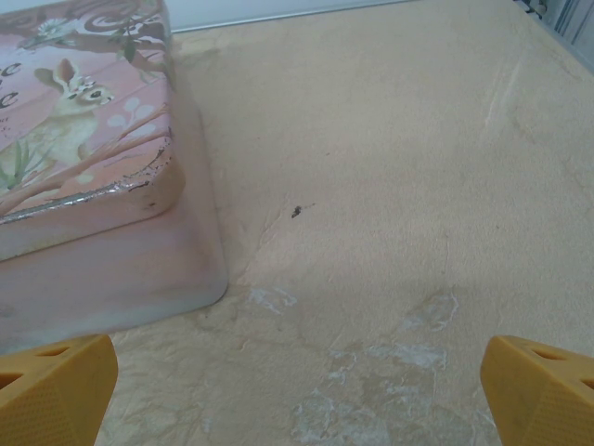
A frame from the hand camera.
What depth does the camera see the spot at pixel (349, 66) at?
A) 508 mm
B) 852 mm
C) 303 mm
C
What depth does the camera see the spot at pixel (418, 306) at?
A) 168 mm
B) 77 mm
A
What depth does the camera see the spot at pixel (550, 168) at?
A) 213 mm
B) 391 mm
A
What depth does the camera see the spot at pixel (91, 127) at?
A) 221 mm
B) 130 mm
B
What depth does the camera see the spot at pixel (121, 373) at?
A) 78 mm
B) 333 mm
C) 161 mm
C
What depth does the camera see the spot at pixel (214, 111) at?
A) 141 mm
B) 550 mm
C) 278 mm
C
